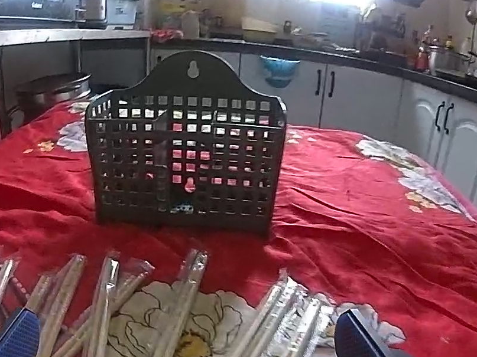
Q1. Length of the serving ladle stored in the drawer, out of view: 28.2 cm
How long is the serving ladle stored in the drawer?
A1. The serving ladle is 28.2 cm long.

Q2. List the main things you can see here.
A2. Caddy, wrapped sticks, flowered tablecloth, cabinets, countertop, pots

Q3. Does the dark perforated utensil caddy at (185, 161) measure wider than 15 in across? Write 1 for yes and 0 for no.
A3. 0

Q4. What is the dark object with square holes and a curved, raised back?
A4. A plastic utensil caddy

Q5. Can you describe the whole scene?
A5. A dark, perforated plastic caddy stands on a table covered with a red flowered cloth in a kitchen. Several thin sticks in clear wrappers lie in front of it. White cabinets and a cluttered dark countertop are in the background.

